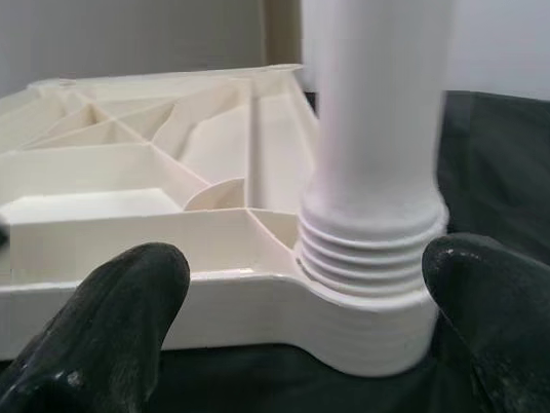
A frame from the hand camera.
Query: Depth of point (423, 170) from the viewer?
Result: 12.7cm
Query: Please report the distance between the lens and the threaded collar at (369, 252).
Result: 13.0cm
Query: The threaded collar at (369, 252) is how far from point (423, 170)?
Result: 3.0cm
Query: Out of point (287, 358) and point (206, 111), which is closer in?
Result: point (287, 358)
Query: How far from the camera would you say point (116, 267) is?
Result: 7.7cm
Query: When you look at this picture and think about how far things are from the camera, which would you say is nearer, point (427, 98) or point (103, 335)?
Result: point (103, 335)
